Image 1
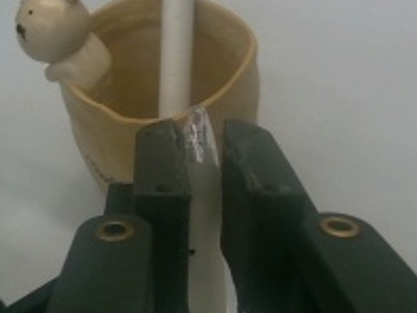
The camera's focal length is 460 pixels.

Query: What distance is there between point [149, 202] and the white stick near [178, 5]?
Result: About 118 millimeters
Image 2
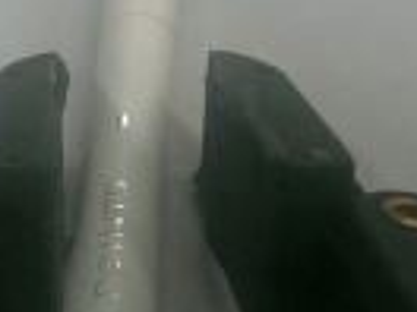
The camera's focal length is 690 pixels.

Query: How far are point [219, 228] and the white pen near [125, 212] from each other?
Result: About 15 millimeters
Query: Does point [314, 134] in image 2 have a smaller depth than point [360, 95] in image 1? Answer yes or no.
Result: Yes
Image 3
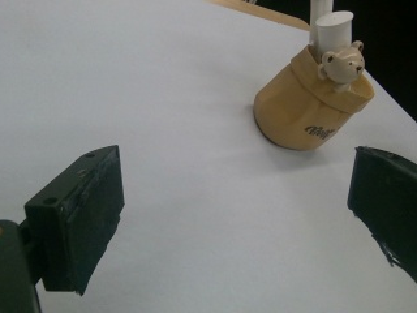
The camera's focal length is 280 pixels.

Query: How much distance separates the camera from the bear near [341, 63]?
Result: About 206 millimeters
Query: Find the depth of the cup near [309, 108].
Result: About 239 millimeters
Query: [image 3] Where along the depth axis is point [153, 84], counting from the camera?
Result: About 247 millimeters
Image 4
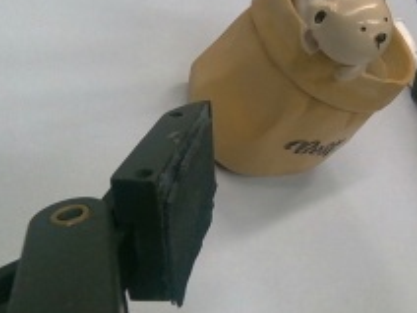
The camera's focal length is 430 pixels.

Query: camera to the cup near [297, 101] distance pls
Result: About 163 millimeters
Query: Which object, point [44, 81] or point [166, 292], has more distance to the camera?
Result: Point [44, 81]
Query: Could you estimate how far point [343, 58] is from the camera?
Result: About 138 millimeters
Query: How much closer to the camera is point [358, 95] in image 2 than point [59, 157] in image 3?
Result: 43 millimeters
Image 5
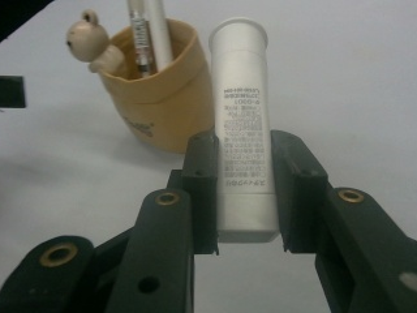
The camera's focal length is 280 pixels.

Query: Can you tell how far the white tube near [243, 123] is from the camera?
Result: About 90 millimeters
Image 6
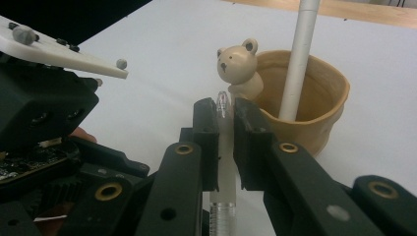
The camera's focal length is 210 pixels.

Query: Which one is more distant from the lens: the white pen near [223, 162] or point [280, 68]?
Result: Point [280, 68]
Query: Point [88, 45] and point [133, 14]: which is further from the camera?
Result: Point [133, 14]
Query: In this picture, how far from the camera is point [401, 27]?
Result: About 280 millimeters
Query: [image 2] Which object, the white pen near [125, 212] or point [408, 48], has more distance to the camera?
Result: Point [408, 48]
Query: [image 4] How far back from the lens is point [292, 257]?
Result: About 193 millimeters
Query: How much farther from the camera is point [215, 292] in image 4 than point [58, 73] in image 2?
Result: 77 millimeters
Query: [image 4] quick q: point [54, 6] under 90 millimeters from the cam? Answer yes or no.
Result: No
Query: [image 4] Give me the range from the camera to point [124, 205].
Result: About 75 millimeters
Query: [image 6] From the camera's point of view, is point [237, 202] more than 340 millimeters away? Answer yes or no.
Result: No
